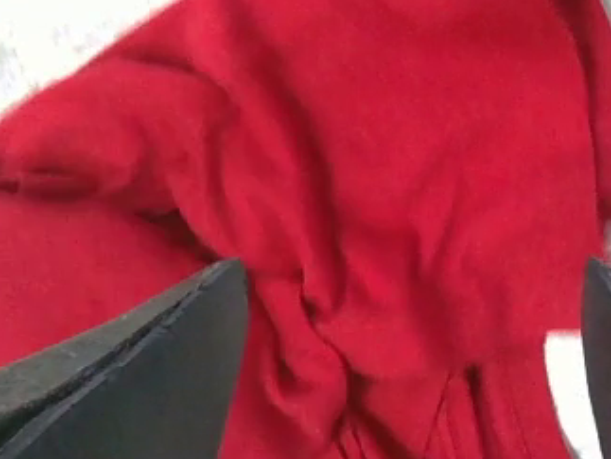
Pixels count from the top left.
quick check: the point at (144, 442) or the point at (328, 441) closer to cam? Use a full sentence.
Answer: From the camera's viewpoint, the closer of the point at (144, 442) and the point at (328, 441) is the point at (144, 442).
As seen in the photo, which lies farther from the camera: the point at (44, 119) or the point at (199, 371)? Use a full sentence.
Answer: Between the point at (44, 119) and the point at (199, 371), the one lying at greater depth is the point at (44, 119).
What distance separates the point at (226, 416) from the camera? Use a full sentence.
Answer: The range from the camera to the point at (226, 416) is 14.3 centimeters.
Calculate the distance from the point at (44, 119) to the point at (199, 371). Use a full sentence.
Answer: The point at (44, 119) and the point at (199, 371) sit about 24.8 centimeters from each other.
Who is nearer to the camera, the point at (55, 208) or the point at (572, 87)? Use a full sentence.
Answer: In the depth comparison of the point at (55, 208) and the point at (572, 87), the closer one is the point at (572, 87).
